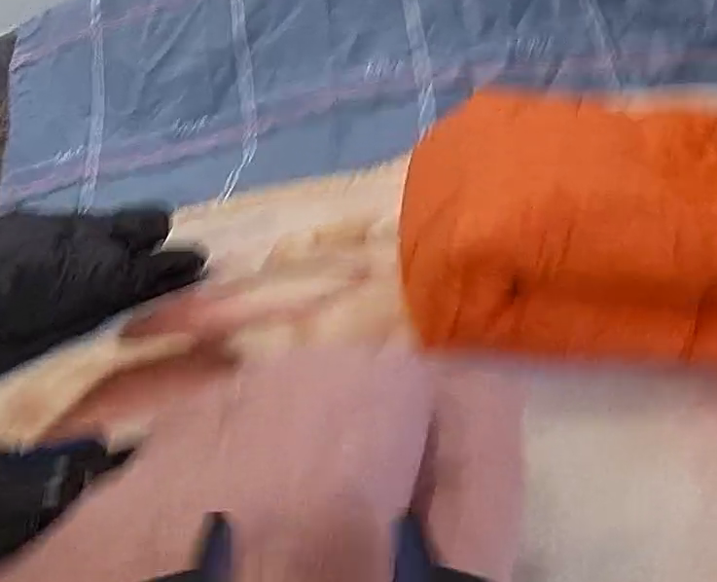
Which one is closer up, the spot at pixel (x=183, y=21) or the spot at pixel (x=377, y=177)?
The spot at pixel (x=377, y=177).
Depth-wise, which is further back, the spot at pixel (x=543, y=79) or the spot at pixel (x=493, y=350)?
The spot at pixel (x=543, y=79).
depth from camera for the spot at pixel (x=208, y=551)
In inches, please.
4.1 in.
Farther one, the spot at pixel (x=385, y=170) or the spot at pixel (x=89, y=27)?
The spot at pixel (x=89, y=27).
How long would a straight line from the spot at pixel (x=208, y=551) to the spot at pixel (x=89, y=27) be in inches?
49.9 in.
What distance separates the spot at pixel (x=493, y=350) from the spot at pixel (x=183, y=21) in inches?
39.7 in.
